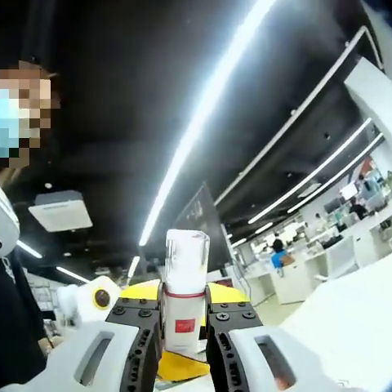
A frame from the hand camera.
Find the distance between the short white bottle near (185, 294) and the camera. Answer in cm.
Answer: The depth is 9.5 cm.
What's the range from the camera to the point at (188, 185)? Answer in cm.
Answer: Maybe 330.5 cm.
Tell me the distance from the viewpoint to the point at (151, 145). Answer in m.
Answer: The depth is 2.249 m.
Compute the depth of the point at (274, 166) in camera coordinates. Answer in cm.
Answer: I'd estimate 347.5 cm.
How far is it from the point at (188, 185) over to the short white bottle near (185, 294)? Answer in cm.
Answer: Approximately 322.5 cm.
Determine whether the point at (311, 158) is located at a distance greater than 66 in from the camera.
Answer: Yes.
